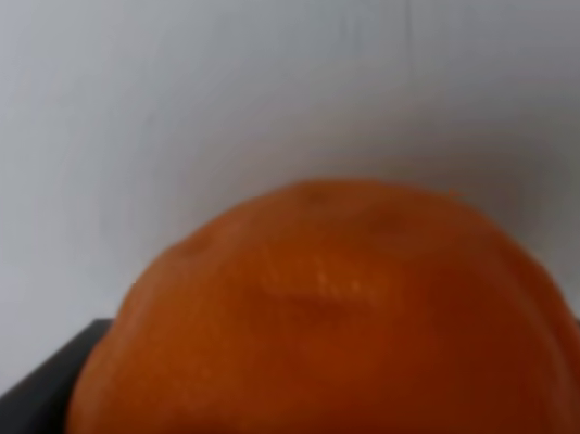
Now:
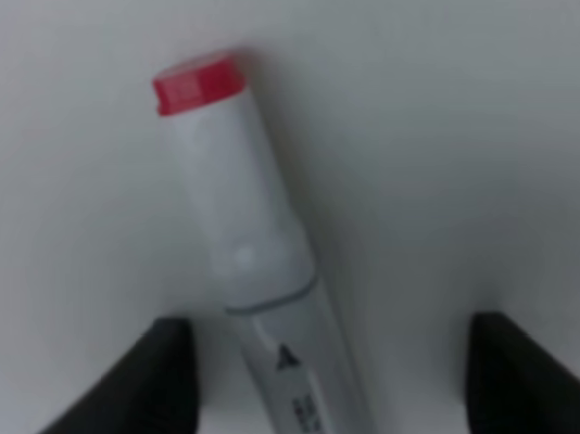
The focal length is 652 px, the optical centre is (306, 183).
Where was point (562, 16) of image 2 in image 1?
out of view
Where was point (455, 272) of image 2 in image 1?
out of view
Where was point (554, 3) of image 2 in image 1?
out of view
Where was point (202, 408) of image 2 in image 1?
out of view
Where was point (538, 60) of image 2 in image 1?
out of view
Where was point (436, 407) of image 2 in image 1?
out of view
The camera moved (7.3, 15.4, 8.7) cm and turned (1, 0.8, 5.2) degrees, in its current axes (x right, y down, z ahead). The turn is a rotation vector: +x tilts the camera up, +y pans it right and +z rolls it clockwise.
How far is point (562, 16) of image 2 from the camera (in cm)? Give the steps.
In image 1: out of view, so can't triangulate
Depth ≈ 10.3 cm
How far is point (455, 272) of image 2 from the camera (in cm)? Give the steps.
In image 1: out of view, so can't triangulate
Depth ≈ 11.7 cm
